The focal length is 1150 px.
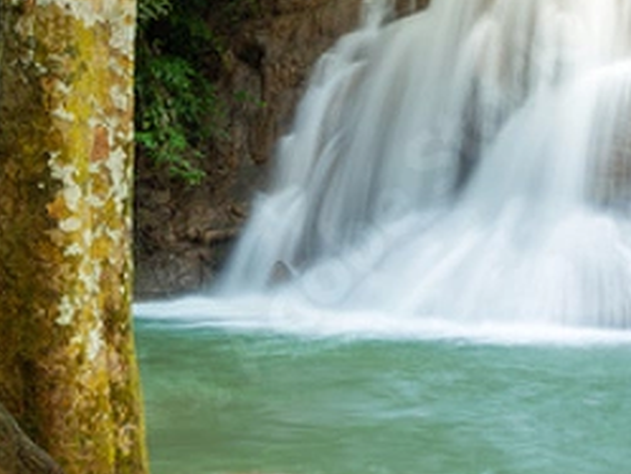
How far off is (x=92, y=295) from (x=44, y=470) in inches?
26.1

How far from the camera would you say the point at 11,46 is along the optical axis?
12.3 feet

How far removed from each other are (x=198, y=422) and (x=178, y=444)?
0.69 m

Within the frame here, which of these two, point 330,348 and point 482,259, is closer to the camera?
point 330,348

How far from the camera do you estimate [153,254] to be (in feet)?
53.4

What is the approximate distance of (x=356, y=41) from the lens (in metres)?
17.8

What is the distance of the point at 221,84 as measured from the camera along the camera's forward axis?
18.0 m

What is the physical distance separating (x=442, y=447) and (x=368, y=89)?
33.6ft

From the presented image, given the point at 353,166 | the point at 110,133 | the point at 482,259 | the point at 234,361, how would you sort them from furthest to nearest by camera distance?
1. the point at 353,166
2. the point at 482,259
3. the point at 234,361
4. the point at 110,133

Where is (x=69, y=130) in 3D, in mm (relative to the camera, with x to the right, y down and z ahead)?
(-763, -335, 3699)

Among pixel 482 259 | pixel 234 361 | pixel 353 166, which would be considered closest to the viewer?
pixel 234 361

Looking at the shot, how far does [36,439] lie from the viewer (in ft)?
12.1

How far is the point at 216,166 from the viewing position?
17.3 m

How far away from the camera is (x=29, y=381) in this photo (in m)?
3.71

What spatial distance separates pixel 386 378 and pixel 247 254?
6.99 metres

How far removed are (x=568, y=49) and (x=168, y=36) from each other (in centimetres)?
617

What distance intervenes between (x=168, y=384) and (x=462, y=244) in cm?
554

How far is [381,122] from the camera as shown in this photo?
16274mm

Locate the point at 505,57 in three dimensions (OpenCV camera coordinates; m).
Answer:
(2.67, -2.53, 15.90)

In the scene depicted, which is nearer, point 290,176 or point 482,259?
point 482,259

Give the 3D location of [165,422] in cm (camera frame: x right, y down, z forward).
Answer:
(-99, 124, 788)

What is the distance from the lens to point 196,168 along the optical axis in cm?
1654

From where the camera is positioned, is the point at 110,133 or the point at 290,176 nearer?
the point at 110,133
